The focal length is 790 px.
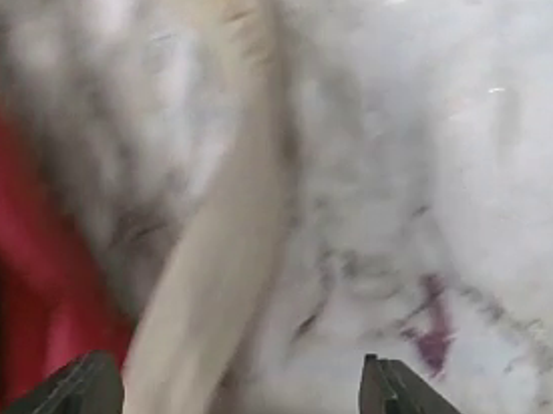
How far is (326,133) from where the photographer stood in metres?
0.216

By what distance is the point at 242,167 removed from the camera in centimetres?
21.3

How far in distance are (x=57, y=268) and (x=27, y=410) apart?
0.264ft

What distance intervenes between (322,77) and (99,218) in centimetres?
8.1

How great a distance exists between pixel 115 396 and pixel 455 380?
0.316 feet

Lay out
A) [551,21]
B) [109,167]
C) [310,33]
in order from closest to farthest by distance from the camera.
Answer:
[551,21] → [310,33] → [109,167]

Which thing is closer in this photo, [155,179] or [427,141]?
[427,141]

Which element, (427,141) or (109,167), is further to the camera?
(109,167)

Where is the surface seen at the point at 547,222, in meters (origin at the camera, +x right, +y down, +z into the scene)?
(0.067, 0.004, 0.195)

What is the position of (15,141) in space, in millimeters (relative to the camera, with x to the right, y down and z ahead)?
(-66, -16, 200)

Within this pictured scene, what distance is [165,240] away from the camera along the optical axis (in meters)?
0.233

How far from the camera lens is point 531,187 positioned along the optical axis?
0.645ft

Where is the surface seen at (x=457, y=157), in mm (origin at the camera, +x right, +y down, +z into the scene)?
(46, -12, 203)

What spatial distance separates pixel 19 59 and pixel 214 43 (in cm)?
6.8

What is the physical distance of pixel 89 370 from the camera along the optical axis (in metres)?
0.129

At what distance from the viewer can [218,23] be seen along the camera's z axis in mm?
228

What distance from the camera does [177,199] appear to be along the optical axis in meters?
0.232

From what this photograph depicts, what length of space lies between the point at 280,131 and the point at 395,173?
3.4 centimetres

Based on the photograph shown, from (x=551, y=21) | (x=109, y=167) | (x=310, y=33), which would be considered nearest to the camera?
(x=551, y=21)

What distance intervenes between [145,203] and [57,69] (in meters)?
0.052

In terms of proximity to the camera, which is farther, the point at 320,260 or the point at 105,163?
the point at 105,163

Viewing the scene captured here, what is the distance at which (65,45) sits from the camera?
0.247 metres

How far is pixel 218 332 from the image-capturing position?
0.672 feet
